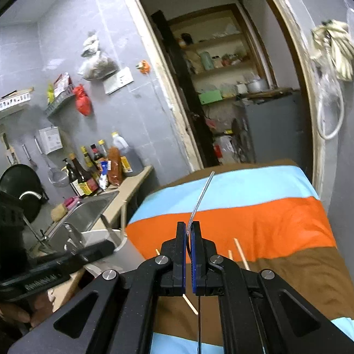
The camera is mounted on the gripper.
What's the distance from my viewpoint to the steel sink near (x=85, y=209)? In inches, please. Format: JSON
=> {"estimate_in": 33.0}
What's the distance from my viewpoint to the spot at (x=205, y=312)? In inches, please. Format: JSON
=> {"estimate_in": 7.7}
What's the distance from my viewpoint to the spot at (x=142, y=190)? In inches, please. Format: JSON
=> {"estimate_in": 40.1}
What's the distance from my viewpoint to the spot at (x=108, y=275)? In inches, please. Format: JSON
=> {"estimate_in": 2.3}
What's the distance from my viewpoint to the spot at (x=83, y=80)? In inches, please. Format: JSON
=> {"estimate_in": 29.3}
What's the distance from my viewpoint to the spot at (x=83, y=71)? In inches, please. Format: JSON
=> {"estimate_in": 24.6}
